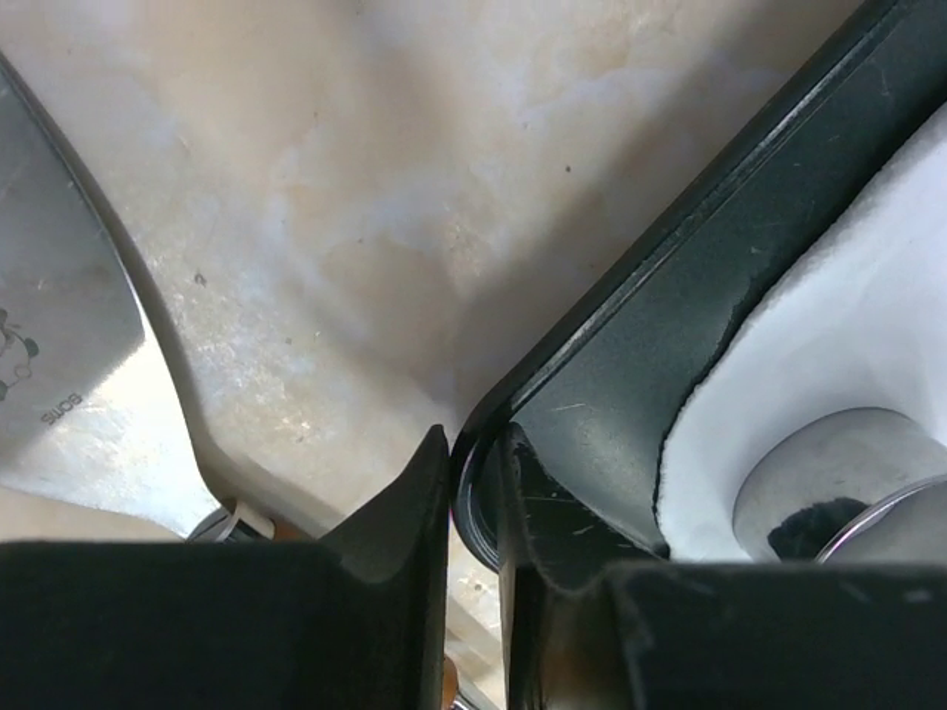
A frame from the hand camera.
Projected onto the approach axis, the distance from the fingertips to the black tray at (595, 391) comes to 2.0 cm.
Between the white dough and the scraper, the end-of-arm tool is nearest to the scraper.
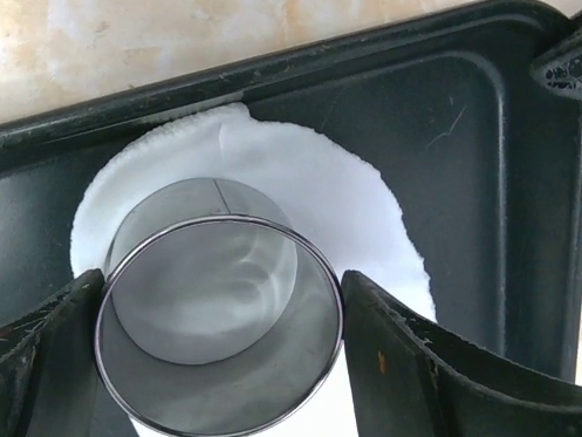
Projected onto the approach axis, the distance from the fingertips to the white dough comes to 3.3 cm.
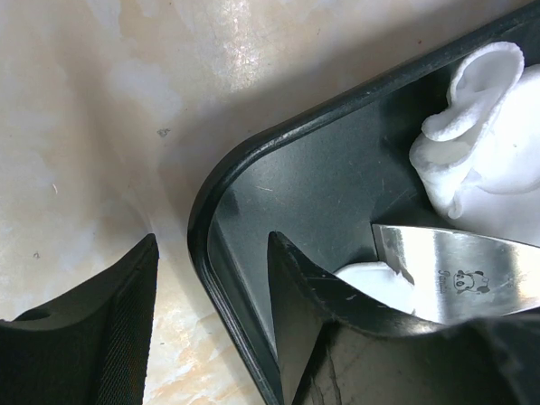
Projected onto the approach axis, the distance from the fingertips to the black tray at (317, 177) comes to 3.0 cm.
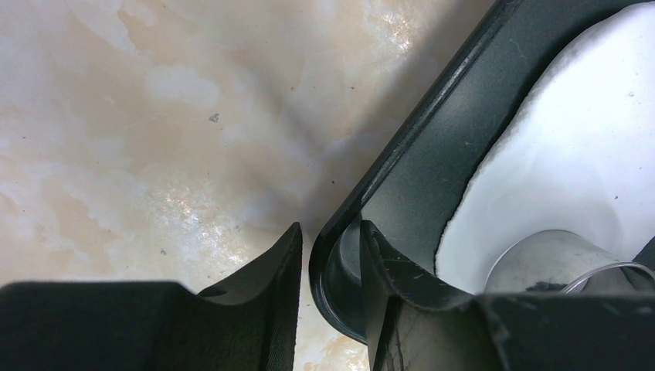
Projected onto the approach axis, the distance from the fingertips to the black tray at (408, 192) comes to 1.7 cm.
